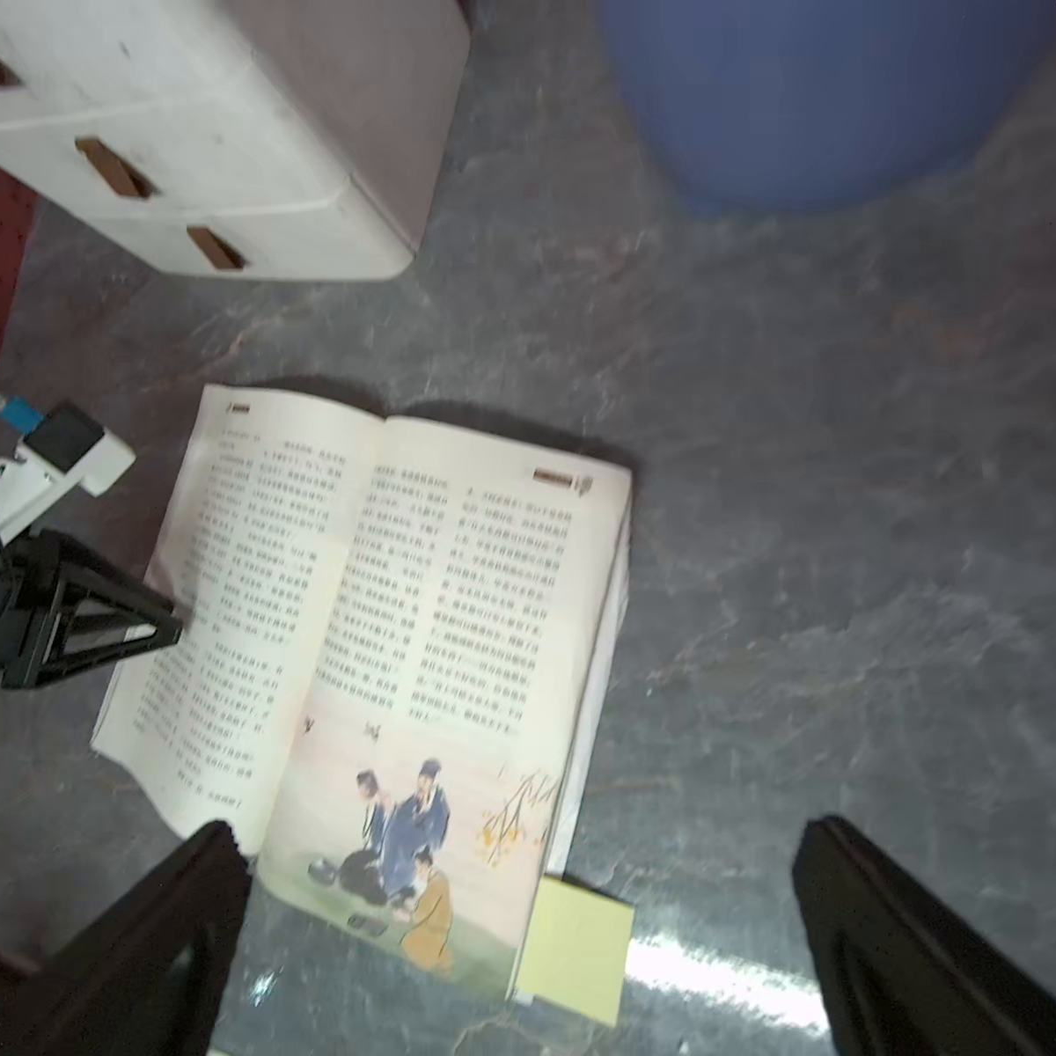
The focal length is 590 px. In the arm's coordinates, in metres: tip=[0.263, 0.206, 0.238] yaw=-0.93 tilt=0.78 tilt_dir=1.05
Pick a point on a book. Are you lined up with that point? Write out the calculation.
Book: at (392, 622)
Going straight down, the gripper lands at: (682, 734)
Gap right in the picture ≈ -0.154 m
Gap up in the picture ≈ 0.054 m
Picture right, in the arm's axes = (cos(yaw), sin(yaw)) = (cos(-0.93), sin(-0.93)) = (0.598, -0.802)
Picture up, in the arm's axes = (-sin(yaw), cos(yaw)) = (0.802, 0.598)
Move = gap right × picture right + gap up × picture up = -0.154 × (0.598, -0.802) + 0.054 × (0.802, 0.598) = (-0.049, 0.156) m
Target = tip + move = (0.263, 0.206) + (-0.049, 0.156) = (0.214, 0.362) m
Length of the move = √((-0.049)² + 0.156²) = 0.164 m
Lined up (within 0.02 m)? 0.164 ≥ 0.02, so no
